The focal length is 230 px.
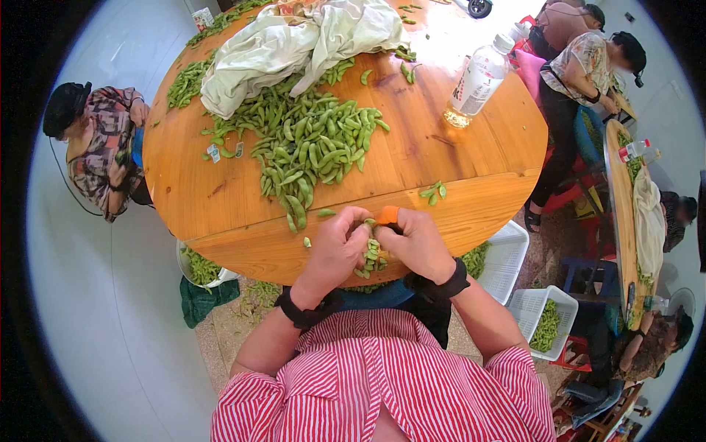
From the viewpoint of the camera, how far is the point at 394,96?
1.363 feet

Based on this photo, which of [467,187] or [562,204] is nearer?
[467,187]

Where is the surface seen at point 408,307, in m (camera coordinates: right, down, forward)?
(0.090, 0.203, 0.502)

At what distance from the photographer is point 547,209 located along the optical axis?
45.76 inches

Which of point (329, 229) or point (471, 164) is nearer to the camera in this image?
point (329, 229)

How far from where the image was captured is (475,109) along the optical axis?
33.8 centimetres

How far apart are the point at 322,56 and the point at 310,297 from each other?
0.392 metres

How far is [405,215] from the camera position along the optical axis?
29.0 centimetres

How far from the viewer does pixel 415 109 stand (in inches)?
16.24

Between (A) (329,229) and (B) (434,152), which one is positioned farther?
(B) (434,152)

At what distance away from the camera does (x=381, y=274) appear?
1.171ft

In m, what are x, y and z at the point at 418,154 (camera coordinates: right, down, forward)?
(0.087, -0.121, 0.395)

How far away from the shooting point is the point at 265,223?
36.1 cm

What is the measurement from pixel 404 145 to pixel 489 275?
0.923 meters

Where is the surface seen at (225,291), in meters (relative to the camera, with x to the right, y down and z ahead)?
(-0.775, 0.378, 0.989)

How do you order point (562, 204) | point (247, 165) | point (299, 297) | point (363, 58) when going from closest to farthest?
point (299, 297) → point (247, 165) → point (363, 58) → point (562, 204)

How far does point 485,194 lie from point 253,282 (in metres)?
1.147

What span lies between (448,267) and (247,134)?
0.435 m

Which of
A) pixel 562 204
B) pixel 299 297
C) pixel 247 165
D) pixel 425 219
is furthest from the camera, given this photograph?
pixel 562 204

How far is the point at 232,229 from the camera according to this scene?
35.2cm

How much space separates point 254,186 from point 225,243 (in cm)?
11.8

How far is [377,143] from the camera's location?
0.395m

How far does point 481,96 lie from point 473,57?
69 millimetres
